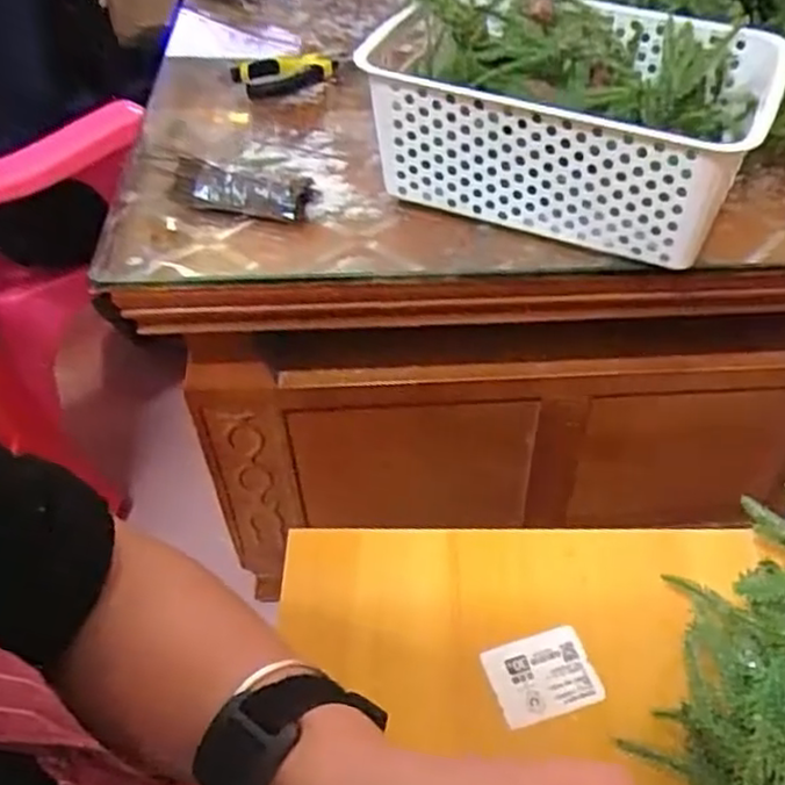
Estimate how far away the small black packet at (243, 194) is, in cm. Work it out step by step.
Edges: (174, 180), (309, 204)
Physical size ≈ 11.5 cm
Size in the image = √((309 - 174)² + (204 - 180)²) = 137 px
Focal length ≈ 790 px
Depth = focal length · physical size / size in the image = 790 · 11.5 / 137 = 66.3 cm
